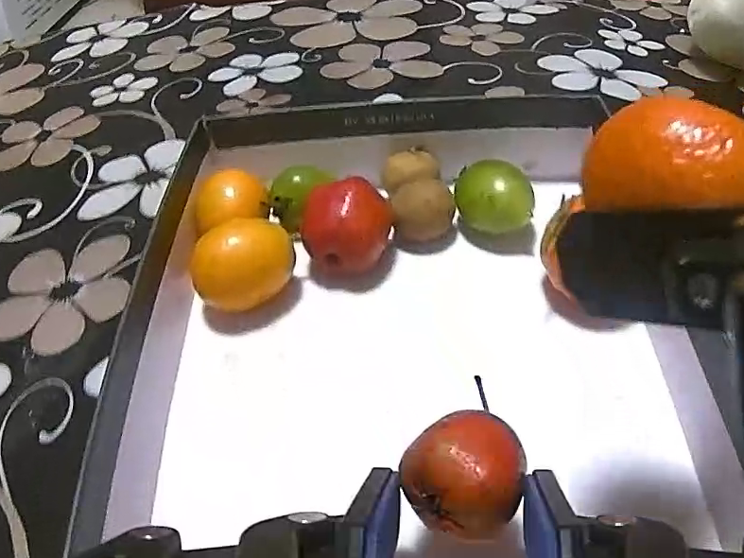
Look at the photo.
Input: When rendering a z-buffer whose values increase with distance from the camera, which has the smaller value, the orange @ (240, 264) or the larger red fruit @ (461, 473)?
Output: the larger red fruit
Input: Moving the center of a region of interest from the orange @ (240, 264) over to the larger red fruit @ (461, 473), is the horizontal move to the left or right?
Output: right
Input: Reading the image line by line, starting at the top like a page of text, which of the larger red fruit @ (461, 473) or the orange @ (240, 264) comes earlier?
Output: the orange
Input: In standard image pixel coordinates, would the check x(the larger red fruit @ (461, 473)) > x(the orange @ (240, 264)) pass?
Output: yes
